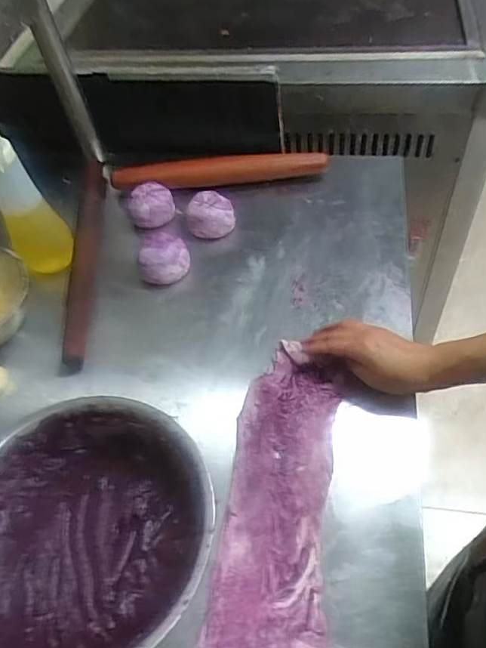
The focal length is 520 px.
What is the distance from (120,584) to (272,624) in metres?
0.152

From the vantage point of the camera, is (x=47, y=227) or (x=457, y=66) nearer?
(x=47, y=227)

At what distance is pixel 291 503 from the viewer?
1.772ft

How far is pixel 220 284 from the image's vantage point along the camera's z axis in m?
0.728

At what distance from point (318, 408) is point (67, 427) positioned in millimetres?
279

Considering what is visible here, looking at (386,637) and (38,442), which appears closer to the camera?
(386,637)

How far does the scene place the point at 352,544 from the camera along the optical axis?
0.513 m

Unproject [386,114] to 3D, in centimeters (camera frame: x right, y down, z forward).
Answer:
(24.3, -35.6, 87.9)

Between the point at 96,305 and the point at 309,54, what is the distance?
0.585 meters

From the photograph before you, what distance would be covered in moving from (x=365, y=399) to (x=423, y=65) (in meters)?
0.605

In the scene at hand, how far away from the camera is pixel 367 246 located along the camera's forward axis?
2.422 ft

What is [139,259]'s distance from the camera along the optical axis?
28.97 inches

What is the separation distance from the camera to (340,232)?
2.490 ft

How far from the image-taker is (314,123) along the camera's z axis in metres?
0.910

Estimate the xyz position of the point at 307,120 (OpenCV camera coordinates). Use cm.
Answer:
(11.3, -35.5, 90.6)

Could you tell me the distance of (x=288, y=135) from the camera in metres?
0.955

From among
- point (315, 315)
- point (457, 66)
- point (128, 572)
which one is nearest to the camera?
point (128, 572)

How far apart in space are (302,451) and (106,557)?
0.228 metres

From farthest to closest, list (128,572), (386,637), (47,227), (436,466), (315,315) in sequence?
(436,466)
(47,227)
(315,315)
(128,572)
(386,637)

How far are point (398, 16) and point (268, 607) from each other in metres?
1.041

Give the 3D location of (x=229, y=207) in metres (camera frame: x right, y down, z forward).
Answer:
(-0.020, -0.176, 0.786)

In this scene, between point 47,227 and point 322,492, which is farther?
point 47,227

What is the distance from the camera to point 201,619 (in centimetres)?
48.9
